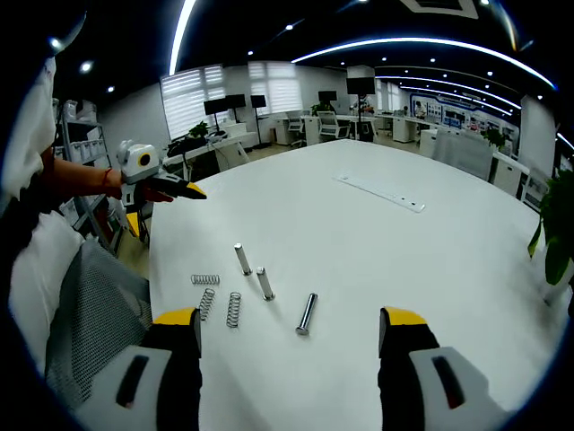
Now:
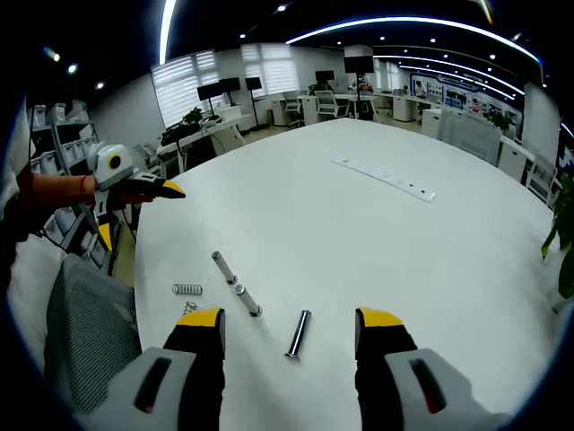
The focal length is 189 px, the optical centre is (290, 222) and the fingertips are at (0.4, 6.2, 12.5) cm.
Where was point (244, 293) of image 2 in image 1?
[265, 273]
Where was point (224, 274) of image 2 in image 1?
[242, 265]
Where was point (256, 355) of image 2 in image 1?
[270, 330]
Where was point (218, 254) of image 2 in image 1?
[240, 245]
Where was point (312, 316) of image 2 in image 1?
[319, 298]
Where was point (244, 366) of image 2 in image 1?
[260, 340]
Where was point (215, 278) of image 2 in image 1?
[231, 270]
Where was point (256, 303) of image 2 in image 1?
[270, 289]
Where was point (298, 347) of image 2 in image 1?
[306, 323]
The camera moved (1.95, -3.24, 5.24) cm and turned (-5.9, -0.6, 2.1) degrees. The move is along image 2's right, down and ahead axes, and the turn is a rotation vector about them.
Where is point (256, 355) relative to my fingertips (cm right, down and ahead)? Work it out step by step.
In image 1: (270, 330)
Lens distortion: too large to triangulate
Estimated depth ≈ 17.0 cm
Right of the camera ≈ -3.8 cm
Down from the camera ≈ 14.7 cm
Offset = (right, down, depth) − fingertips = (-3.8, 14.7, 17.0) − (0.4, 6.2, 12.5) = (-4.2, 8.5, 4.5) cm
Between the fingers? no
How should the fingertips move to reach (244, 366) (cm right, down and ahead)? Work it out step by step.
In image 1: (260, 340)
Lens distortion: too large to triangulate
Estimated depth ≈ 15.9 cm
Right of the camera ≈ -5.1 cm
Down from the camera ≈ 15.9 cm
Offset = (right, down, depth) − fingertips = (-5.1, 15.9, 15.9) − (0.4, 6.2, 12.5) = (-5.5, 9.7, 3.4) cm
Between the fingers? no
